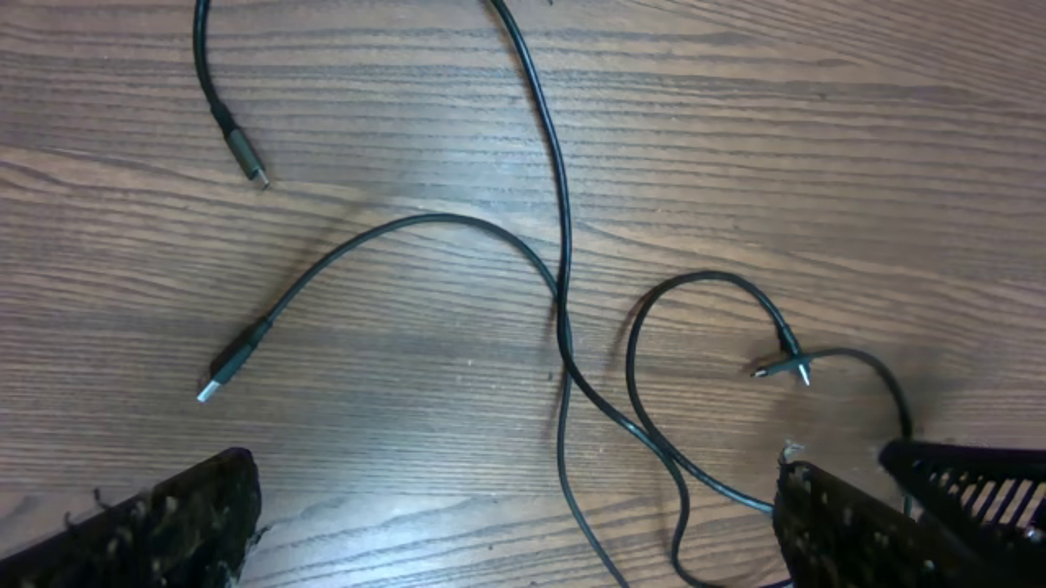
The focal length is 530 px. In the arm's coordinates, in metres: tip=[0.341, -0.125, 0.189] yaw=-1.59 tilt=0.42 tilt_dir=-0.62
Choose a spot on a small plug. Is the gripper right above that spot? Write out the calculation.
Small plug: at (234, 356)
Going straight down, the gripper lands at: (432, 317)
Gap right in the image ≈ -0.095 m
Gap up in the image ≈ -0.015 m
Image right, in the arm's axes = (cos(yaw), sin(yaw)) = (cos(-1.59), sin(-1.59)) = (-0.019, -1.000)
Image up, in the arm's axes = (-sin(yaw), cos(yaw)) = (1.000, -0.019)
Move = gap right × image right + gap up × image up = -0.095 × (-0.019, -1.000) + (-0.015) × (1.000, -0.019) = (-0.013, 0.095) m
New position = tip + move = (0.341, -0.125) + (-0.013, 0.095) = (0.328, -0.030) m
Distance to move = √((-0.013)² + 0.095²) = 0.096 m
Lined up (within 0.02 m)? 0.096 ≥ 0.02, so no
